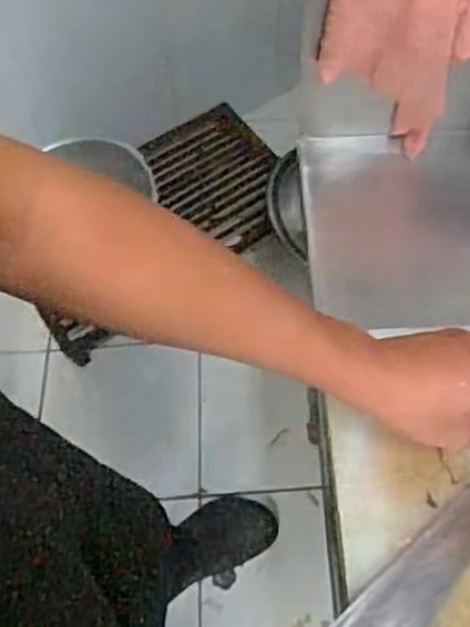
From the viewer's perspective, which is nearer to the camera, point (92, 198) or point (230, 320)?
point (92, 198)

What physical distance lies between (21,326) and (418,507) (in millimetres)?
1128

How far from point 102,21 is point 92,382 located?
82.7cm

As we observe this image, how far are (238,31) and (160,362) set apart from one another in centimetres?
81.4

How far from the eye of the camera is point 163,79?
174.0cm

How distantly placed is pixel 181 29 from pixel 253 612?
48.95 inches

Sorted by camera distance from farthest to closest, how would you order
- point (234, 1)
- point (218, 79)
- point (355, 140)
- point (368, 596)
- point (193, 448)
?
point (218, 79)
point (234, 1)
point (193, 448)
point (355, 140)
point (368, 596)

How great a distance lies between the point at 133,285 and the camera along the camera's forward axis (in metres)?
0.36

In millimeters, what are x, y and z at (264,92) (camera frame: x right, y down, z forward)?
(74, -571, 1753)

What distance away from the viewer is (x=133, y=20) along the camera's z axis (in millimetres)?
1601

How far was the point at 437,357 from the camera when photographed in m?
0.45

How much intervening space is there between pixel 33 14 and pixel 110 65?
224 millimetres

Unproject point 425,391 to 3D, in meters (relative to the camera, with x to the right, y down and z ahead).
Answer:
(0.118, 0.047, 0.439)

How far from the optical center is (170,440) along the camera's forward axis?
1.42 meters

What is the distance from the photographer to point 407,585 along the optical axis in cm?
46.5

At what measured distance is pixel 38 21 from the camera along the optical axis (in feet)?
5.13

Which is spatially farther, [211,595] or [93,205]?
[211,595]

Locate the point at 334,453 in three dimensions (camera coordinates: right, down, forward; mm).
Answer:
(70, 97, 510)

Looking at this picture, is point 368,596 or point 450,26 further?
point 450,26

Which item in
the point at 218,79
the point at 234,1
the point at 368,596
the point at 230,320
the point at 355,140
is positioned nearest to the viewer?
the point at 230,320

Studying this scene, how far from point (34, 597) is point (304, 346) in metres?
0.24

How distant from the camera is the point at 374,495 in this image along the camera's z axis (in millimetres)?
510

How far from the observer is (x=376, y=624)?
450 mm
